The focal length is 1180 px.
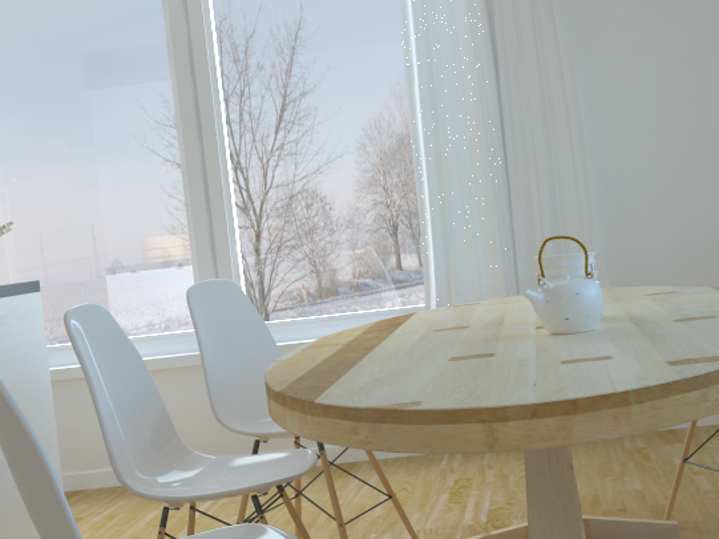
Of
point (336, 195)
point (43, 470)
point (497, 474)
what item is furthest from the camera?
point (336, 195)

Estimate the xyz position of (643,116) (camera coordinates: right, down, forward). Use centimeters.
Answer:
(121, -66, 492)

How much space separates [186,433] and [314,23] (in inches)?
74.4

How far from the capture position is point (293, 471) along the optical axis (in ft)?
8.95

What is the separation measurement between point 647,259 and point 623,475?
3.61 ft

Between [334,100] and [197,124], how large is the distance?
2.03 feet

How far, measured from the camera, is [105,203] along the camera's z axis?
538cm

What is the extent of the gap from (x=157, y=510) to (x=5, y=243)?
1514mm

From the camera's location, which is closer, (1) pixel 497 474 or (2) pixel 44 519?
(2) pixel 44 519

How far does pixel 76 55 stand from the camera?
537cm

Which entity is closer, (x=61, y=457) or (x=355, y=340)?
(x=355, y=340)

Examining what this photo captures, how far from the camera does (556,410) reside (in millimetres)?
1664

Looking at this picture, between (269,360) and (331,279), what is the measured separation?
158 centimetres

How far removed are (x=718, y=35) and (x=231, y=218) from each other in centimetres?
226

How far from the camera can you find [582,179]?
4.89 meters

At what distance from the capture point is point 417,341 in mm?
2726

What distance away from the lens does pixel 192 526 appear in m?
2.94

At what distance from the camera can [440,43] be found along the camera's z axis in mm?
4951

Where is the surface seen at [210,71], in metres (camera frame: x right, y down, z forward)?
(-0.65, -0.88, 5.27)

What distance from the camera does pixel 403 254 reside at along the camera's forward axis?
205 inches

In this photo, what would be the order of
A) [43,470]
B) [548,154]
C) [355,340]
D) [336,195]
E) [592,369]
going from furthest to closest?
[336,195], [548,154], [355,340], [592,369], [43,470]

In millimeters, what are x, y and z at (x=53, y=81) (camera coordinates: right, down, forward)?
(-1357, -843, 5389)

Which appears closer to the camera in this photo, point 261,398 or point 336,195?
point 261,398
